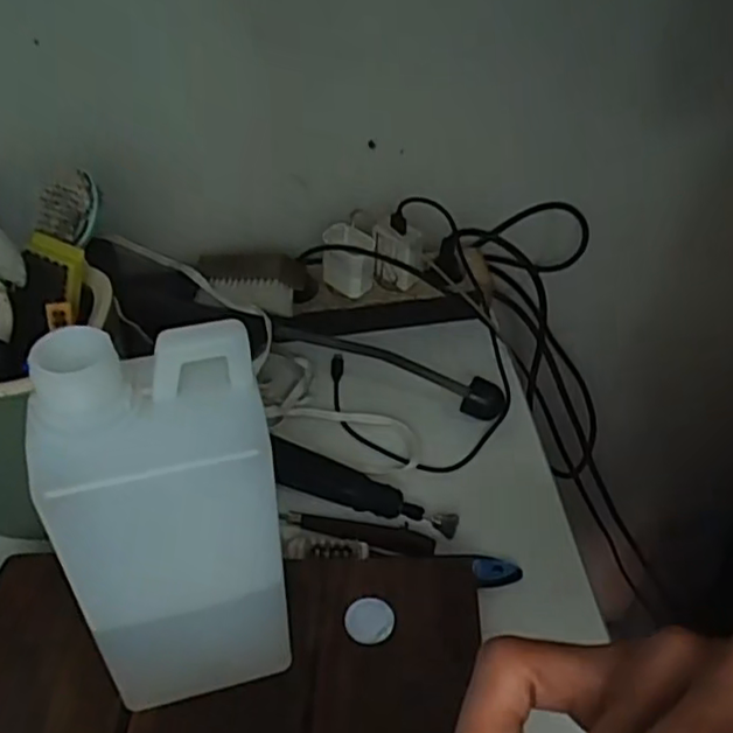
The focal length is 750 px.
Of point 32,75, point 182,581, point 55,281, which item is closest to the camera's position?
point 182,581

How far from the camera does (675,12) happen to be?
0.566 m

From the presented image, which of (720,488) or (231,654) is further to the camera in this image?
(720,488)

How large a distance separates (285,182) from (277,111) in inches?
4.59

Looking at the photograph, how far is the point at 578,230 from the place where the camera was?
0.739 meters

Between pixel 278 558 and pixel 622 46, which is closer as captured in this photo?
pixel 278 558

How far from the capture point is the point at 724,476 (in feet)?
3.355

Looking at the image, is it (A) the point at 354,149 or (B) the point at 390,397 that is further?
(A) the point at 354,149

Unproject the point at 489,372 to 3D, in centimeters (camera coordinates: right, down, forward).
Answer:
(10.4, 0.5, 63.4)

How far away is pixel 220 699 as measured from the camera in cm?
38.6

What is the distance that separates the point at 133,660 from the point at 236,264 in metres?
0.347

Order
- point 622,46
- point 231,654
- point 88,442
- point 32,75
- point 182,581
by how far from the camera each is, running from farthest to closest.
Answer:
1. point 32,75
2. point 622,46
3. point 231,654
4. point 182,581
5. point 88,442

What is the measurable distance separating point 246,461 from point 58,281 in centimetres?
23.0

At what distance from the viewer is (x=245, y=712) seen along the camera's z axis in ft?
1.256

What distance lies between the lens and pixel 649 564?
1059mm

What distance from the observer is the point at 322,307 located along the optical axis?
2.107 ft

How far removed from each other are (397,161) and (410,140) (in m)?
0.047

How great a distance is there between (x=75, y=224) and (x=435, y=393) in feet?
1.004

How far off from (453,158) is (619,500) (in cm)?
54.3

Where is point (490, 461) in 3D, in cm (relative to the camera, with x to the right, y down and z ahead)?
(10.5, 8.0, 63.4)

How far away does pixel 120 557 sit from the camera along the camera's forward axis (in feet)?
0.980

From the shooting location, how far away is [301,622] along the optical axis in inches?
16.46

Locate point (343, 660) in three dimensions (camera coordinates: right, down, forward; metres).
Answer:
(-0.012, 0.156, 0.399)
